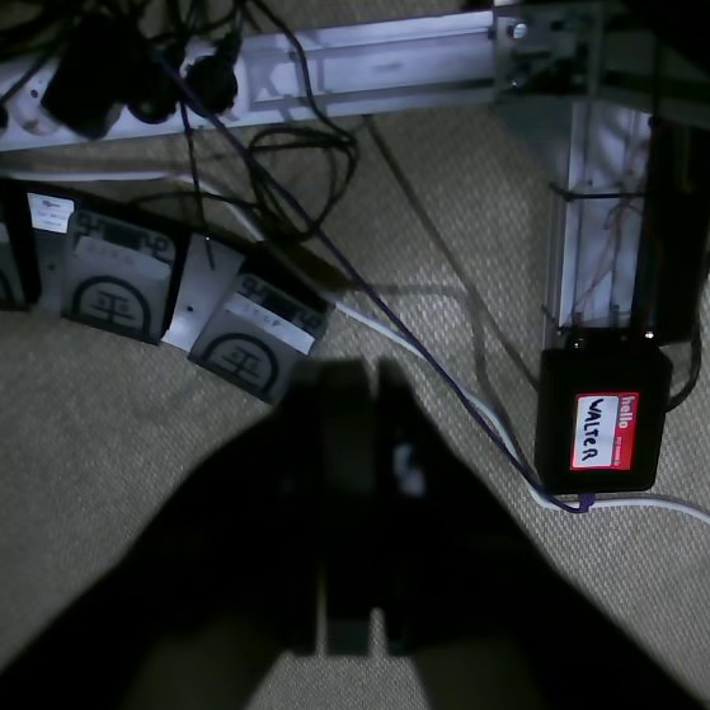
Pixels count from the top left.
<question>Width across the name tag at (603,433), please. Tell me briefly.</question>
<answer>The width of the name tag at (603,433) is 5cm.</answer>
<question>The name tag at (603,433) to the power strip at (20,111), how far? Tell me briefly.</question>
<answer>distance from the name tag at (603,433) to the power strip at (20,111) is roughly 49cm</answer>
